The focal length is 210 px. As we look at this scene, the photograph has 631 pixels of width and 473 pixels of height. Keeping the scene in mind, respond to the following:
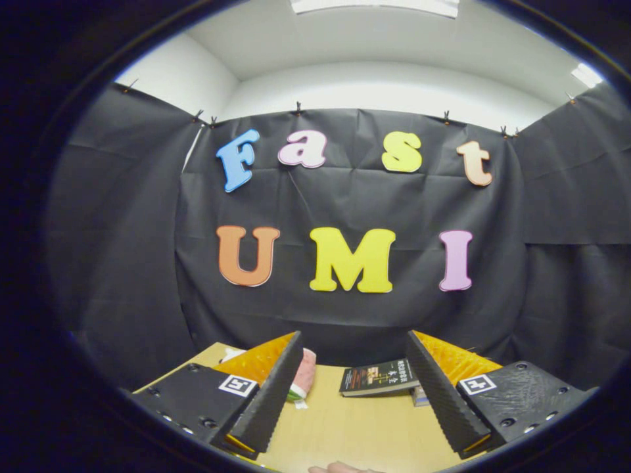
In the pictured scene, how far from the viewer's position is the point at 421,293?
31.45 inches

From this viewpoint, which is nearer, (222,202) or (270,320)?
(270,320)

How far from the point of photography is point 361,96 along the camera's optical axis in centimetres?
103.2

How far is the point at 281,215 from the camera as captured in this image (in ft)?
3.17

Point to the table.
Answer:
[355, 427]

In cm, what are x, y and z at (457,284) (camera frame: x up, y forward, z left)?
(-25.4, 77.0, -62.5)

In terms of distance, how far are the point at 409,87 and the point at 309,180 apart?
107.6 cm

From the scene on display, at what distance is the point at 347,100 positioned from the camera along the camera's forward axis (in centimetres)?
104.3

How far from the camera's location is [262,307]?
3.049 feet

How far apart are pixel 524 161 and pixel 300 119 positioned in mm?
1324

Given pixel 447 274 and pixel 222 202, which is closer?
pixel 447 274

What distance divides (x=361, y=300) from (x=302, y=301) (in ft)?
0.85

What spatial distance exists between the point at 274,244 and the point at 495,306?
113.2 centimetres

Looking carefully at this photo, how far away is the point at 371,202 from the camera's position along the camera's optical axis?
0.89 meters

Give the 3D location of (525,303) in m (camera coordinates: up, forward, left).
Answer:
(-0.405, 0.616, -1.040)

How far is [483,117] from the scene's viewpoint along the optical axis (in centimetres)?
83.5

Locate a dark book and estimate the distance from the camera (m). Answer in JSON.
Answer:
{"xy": [376, 378], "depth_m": 0.534}

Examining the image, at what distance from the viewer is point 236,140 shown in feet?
3.51
